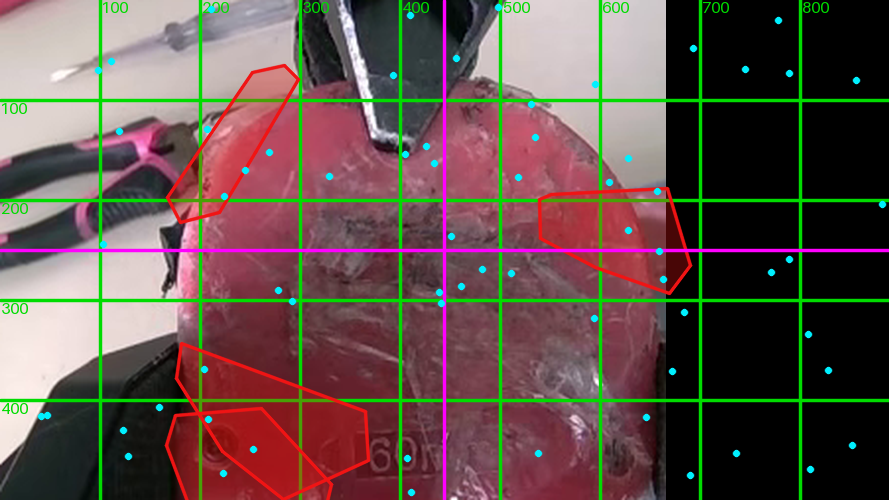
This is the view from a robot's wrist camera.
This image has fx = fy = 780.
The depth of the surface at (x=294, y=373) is 90 millimetres.
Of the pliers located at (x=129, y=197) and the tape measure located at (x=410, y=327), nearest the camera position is the tape measure.
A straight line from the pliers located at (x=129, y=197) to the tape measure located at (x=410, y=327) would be 233 millimetres long.
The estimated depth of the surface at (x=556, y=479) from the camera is 86 millimetres.
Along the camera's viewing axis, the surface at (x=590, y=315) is 91 millimetres out.
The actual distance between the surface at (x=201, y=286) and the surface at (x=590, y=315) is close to 46 millimetres.
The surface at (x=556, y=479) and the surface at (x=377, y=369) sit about 24 millimetres from each other.
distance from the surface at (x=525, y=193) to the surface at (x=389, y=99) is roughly 20 millimetres
